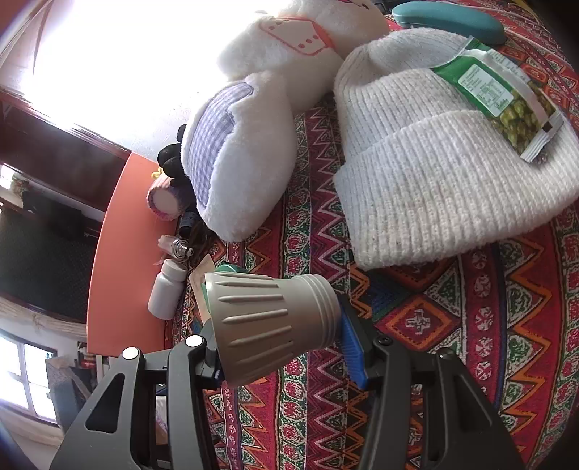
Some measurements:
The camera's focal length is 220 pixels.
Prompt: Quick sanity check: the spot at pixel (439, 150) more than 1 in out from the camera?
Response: yes

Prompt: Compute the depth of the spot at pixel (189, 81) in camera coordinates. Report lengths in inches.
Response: 19.3 in

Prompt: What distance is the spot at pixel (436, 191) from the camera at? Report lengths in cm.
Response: 8.2 cm

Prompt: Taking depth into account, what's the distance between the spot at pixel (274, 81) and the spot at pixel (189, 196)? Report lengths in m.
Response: 0.186 m

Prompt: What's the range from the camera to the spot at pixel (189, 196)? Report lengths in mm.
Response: 264 mm

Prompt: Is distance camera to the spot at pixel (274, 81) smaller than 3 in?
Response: no

